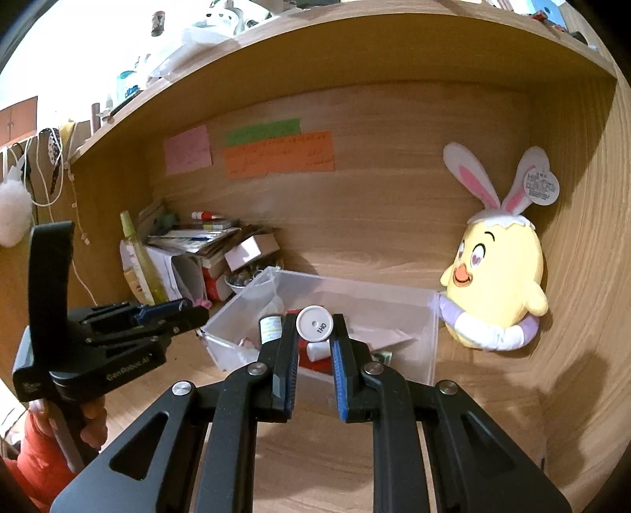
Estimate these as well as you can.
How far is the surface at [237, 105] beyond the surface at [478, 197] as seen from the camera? 1.7 in behind.
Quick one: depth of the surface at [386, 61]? It's 7.2 in away.
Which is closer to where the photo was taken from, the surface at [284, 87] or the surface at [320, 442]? The surface at [320, 442], I think.
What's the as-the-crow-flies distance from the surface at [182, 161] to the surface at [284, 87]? roughly 11.8 in
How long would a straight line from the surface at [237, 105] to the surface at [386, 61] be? Best guess: 9.6 in.
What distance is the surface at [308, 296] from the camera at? The surface at [308, 296] sits about 14.8 in away.
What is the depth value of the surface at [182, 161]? That's 17.5 in.
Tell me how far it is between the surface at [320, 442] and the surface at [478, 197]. Approximately 14.5 in.
